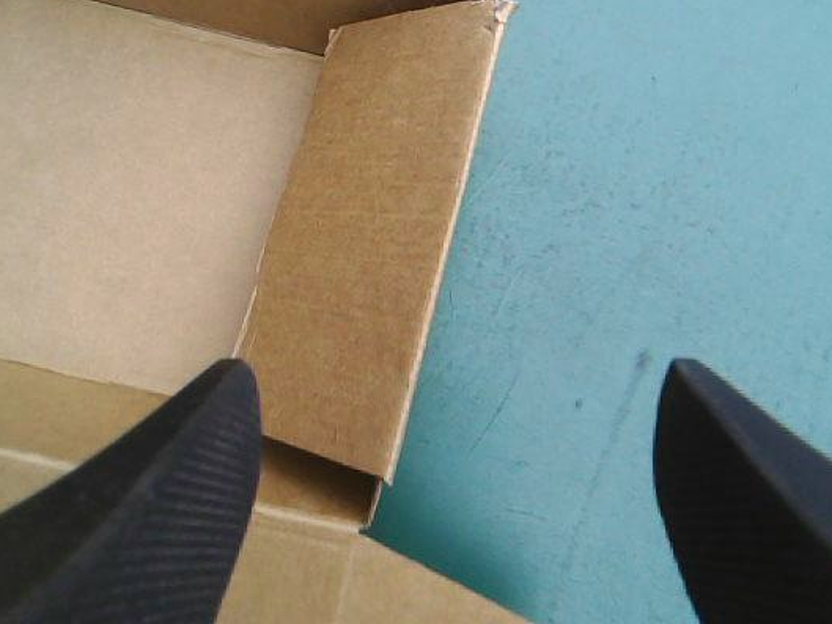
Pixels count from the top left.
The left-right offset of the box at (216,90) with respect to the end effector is 11.7 centimeters to the left.
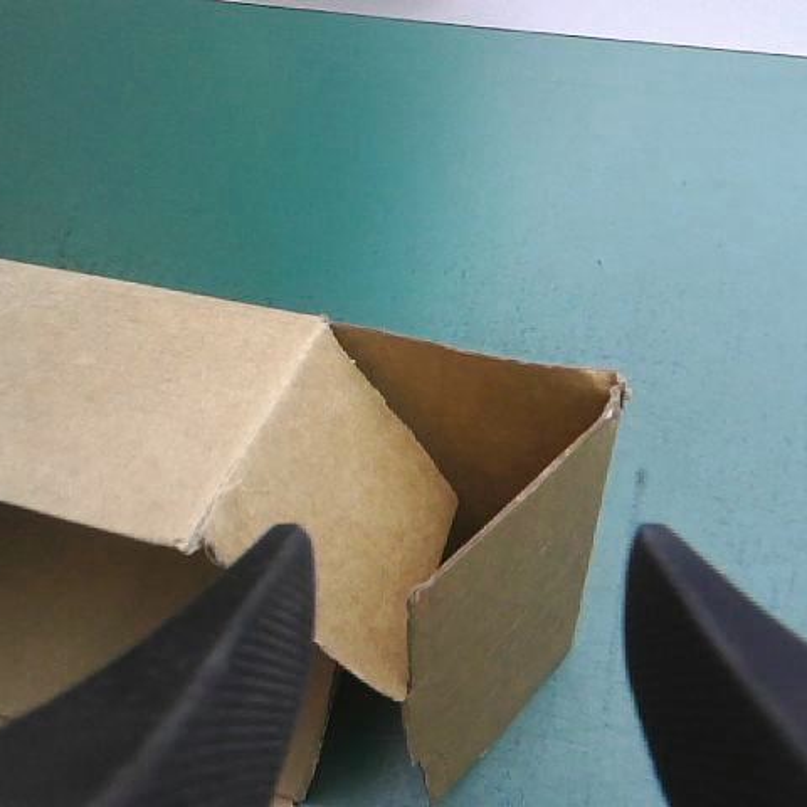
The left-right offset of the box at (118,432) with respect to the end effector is 9.5 centimeters to the left.
